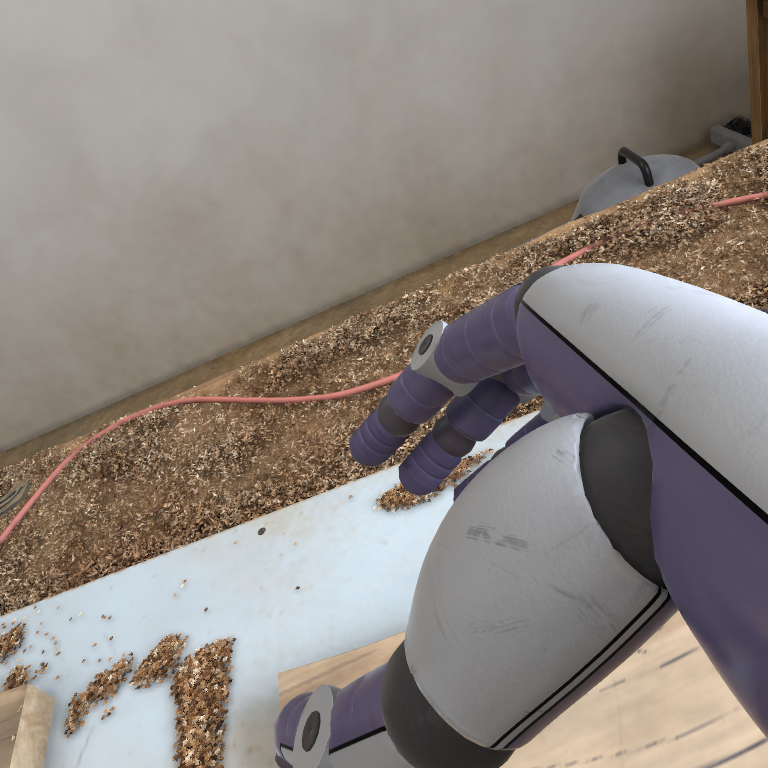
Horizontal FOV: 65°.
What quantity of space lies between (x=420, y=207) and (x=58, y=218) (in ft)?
4.17

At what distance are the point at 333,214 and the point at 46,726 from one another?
1957 mm

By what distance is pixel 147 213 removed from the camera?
2.12m

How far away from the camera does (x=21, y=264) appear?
218.9 centimetres

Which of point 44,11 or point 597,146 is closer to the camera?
point 44,11

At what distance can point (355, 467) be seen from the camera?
1.692 ft

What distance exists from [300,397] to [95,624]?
0.893 feet

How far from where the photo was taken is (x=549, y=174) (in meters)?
2.18

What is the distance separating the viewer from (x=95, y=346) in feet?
7.94

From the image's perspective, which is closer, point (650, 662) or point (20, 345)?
point (650, 662)

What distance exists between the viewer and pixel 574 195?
224.1cm

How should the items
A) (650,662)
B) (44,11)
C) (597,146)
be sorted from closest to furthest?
(650,662) → (44,11) → (597,146)

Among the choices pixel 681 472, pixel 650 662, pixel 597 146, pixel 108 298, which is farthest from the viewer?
pixel 108 298

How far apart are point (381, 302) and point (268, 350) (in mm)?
485

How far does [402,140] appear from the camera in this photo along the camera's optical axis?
2061 millimetres

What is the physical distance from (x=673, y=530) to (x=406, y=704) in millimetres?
54

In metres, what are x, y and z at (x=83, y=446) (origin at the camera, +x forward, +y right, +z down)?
(0.751, -0.373, 0.078)

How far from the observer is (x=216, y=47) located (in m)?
1.84

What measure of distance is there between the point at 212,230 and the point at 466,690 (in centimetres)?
226.8

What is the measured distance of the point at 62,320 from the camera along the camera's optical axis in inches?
92.06

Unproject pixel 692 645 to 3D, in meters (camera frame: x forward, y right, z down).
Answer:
(0.282, 0.144, 0.122)

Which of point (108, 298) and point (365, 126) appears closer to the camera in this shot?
point (365, 126)

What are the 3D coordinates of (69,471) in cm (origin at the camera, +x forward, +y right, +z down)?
(73.2, -38.0, 10.6)
